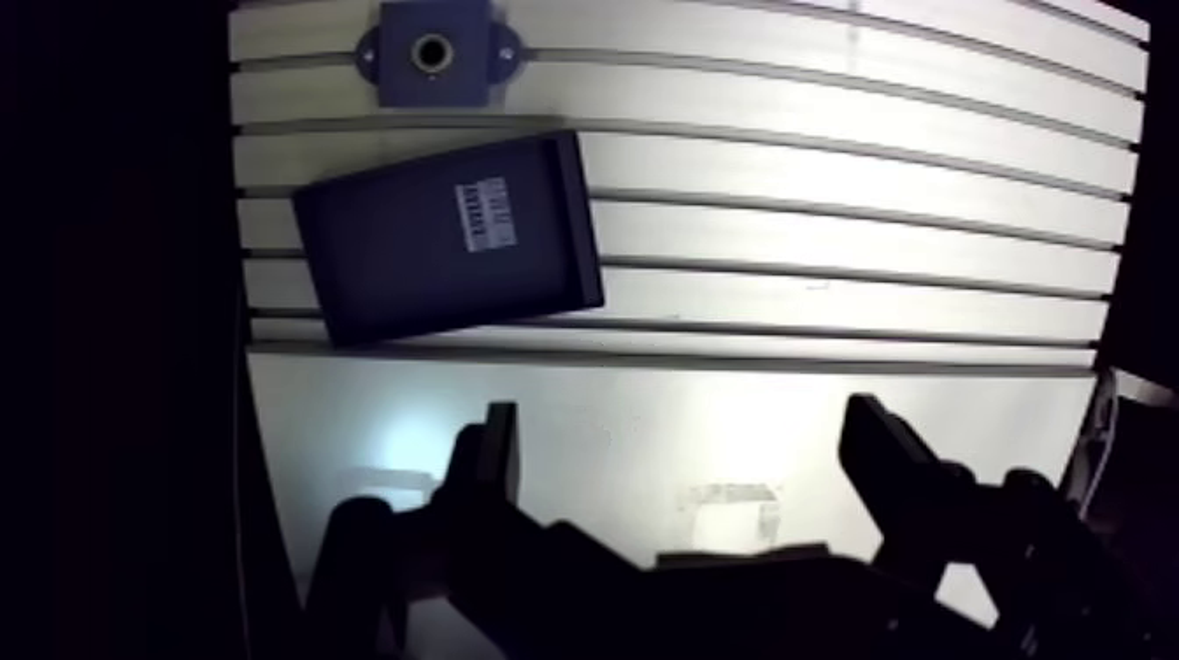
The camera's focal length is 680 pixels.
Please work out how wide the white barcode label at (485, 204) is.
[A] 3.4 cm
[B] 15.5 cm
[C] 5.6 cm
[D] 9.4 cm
A

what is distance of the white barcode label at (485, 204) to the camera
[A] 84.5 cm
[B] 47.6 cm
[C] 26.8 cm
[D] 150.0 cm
B

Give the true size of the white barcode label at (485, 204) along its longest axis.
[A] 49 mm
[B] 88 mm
A

